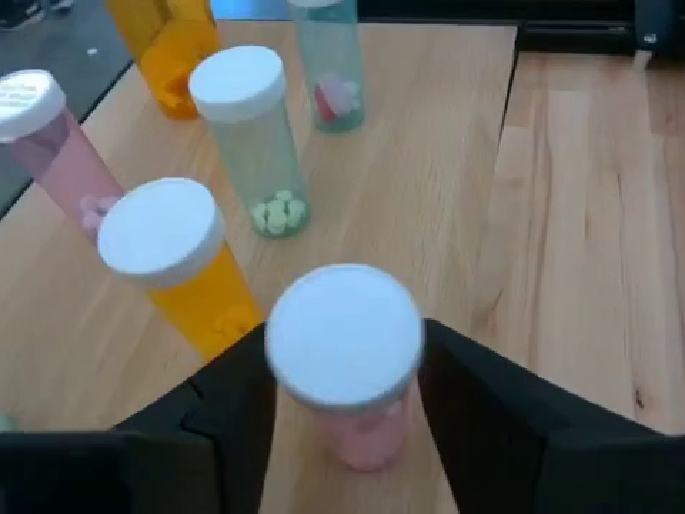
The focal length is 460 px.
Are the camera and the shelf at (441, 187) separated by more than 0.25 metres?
No.
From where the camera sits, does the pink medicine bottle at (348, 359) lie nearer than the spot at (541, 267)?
Yes.
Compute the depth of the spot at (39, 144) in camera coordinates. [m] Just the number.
0.137
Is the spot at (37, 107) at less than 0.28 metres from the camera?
Yes.
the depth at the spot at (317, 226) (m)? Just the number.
0.167
